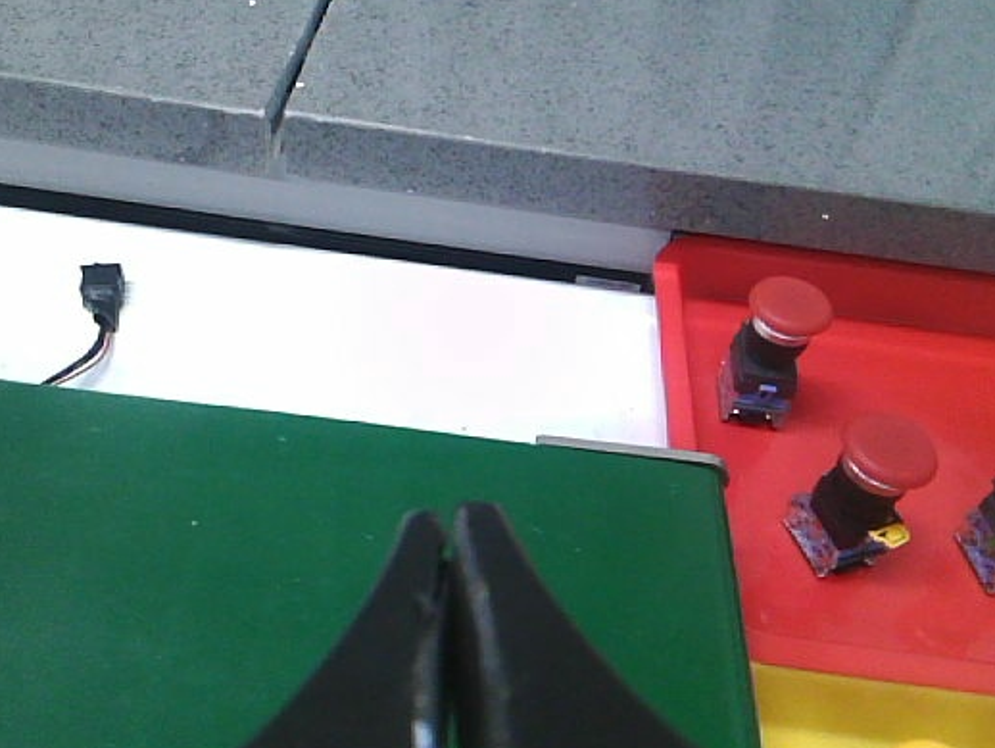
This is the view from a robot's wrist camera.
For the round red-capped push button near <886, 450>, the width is 0.037 meters.
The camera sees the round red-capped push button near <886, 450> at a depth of 0.384 meters.
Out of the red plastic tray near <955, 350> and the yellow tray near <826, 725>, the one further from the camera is the red plastic tray.
